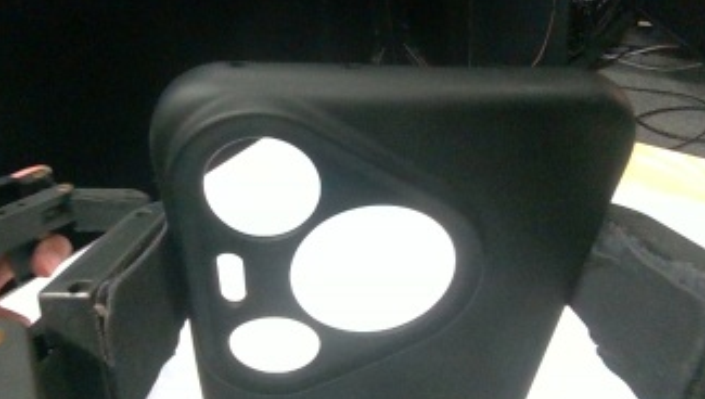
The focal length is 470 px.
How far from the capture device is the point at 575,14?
1491 millimetres

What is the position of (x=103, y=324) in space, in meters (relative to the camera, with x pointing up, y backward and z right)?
(-0.017, -0.064, -0.035)

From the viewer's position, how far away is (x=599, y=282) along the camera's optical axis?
0.277ft

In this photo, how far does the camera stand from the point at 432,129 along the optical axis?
0.232 ft

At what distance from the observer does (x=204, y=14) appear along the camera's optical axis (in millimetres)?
1062

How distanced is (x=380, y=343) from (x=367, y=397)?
0.014 meters

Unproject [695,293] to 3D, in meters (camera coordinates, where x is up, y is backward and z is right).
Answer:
(-0.013, -0.067, 0.047)

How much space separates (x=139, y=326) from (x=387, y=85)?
0.174ft

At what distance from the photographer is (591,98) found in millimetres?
72

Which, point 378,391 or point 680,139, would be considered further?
point 680,139

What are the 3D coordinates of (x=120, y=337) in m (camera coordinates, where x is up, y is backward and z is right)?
(-0.020, -0.067, -0.034)

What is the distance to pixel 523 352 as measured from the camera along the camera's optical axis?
0.094m

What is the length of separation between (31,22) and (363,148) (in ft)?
3.054

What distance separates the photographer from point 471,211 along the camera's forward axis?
0.078 metres

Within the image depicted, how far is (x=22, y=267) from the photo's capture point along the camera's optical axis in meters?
0.246

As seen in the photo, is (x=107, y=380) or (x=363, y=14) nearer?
(x=107, y=380)

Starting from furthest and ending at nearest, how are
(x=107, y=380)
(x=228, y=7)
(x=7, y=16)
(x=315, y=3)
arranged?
(x=315, y=3), (x=228, y=7), (x=7, y=16), (x=107, y=380)

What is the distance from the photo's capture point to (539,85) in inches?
2.80

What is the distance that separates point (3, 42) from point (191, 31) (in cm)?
38.8

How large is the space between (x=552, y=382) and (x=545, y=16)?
1.356m

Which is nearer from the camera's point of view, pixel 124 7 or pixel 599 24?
pixel 124 7

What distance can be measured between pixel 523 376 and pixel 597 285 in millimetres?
26

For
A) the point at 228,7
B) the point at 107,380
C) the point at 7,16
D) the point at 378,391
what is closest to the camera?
the point at 107,380
